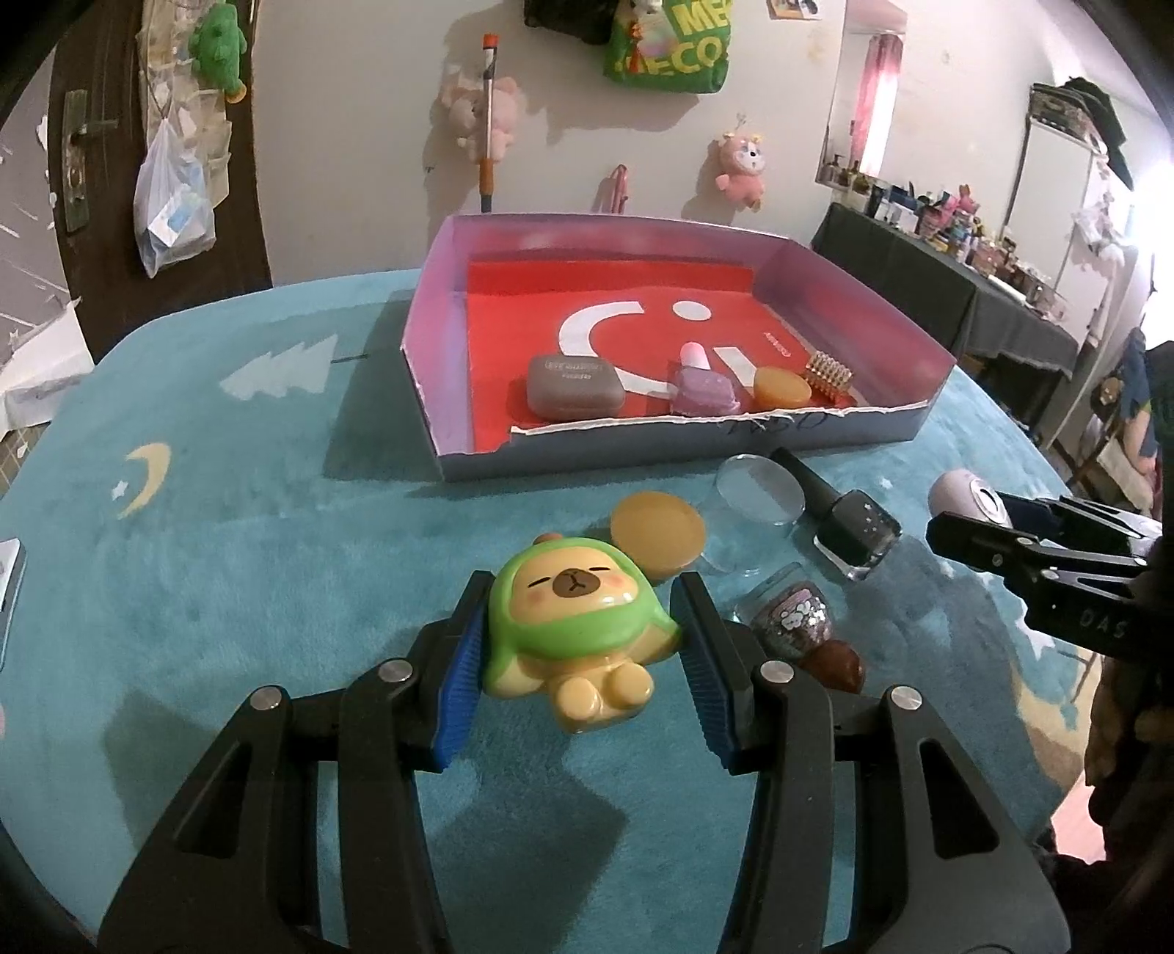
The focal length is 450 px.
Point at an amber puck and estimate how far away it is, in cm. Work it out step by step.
Position in the image: (658, 528)
Edge pixels: (624, 498), (691, 562)
Size in the image = sqrt((691 - 624)^2 + (562 - 498)^2) = 93 px
Physical size ≈ 3.6 cm
Distance from the camera = focal length * physical size / size in the image = 450 * 3.6 / 93 = 17.4 cm
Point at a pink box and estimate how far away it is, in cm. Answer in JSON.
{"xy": [902, 369], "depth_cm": 26.3}
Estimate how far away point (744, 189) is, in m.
1.089
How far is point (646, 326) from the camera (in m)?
0.324
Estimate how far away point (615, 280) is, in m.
0.353
